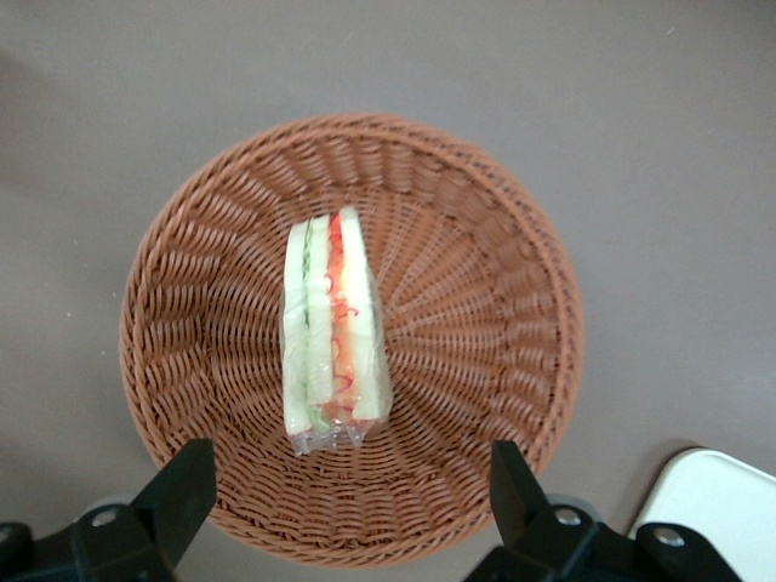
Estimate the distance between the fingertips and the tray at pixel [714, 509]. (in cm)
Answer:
36.4
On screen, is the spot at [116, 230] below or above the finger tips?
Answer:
Above
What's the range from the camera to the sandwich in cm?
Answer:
24.9
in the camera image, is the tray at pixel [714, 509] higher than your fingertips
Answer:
No
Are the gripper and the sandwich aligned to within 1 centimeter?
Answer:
No
